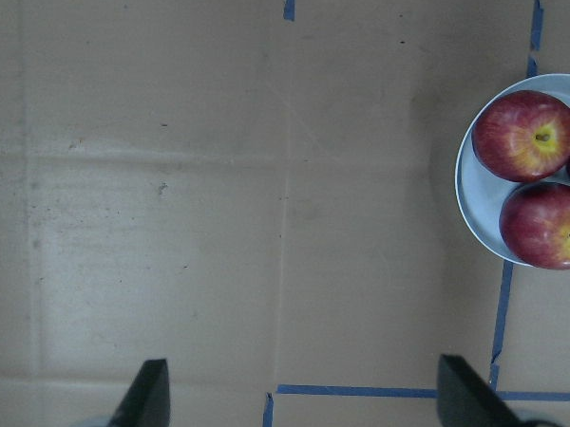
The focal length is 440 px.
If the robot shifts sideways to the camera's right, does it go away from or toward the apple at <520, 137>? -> toward
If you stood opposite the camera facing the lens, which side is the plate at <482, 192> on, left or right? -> left
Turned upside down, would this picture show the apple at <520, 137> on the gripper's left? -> yes
